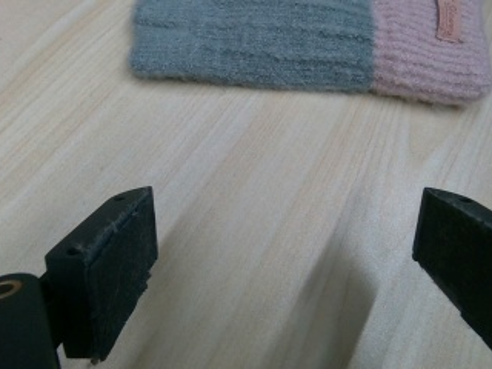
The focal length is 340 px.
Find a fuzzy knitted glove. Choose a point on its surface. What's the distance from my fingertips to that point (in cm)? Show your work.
Where the fingertips would meet: at (285, 206), depth ≈ 11.4 cm
Fuzzy knitted glove: at (320, 45), depth ≈ 13.8 cm
Forward = object depth - fingertip depth = 13.8 - 11.4 = 2.4 cm
Right of the fingertips ≈ 1.7 cm
Down from the fingertips ≈ -6.5 cm
Distance = √(forward² + right² + down²) = √(2.4² + 1.7² + (-6.5)²) = 7.1 cm
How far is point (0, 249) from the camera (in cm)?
10.3
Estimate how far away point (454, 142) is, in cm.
14.5
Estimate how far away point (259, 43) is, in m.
0.137
